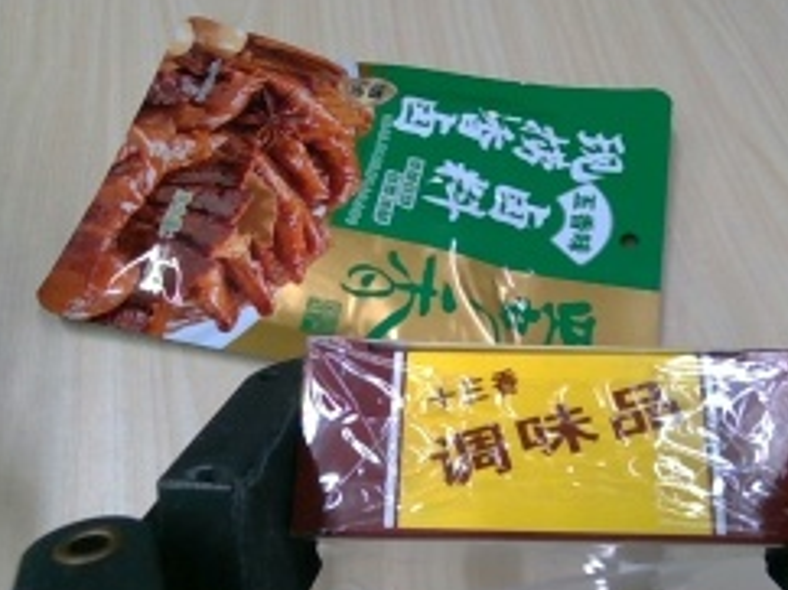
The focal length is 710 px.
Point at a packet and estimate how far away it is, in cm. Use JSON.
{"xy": [366, 200], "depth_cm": 28.5}
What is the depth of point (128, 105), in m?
0.311
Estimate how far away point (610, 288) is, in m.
0.281
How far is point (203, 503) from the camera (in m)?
0.067
